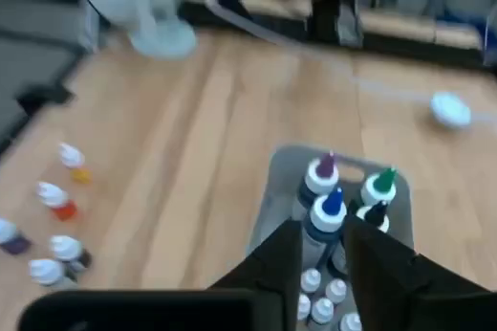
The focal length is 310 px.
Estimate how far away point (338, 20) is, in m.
0.552
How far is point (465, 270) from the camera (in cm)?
33.6
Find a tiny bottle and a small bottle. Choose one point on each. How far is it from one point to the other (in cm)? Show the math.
Tiny bottle: pixel (50, 275), depth: about 25.1 cm
Small bottle: pixel (54, 196), depth: about 28.7 cm
Difference in the image plane: about 6.7 cm
Depth difference = 28.7 - 25.1 = 3.6 cm
Straight-line distance = sqrt(difference in the image plane^2 + depth difference^2) = sqrt(6.7^2 + 3.6^2) = 7.6 cm
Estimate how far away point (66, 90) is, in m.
0.407
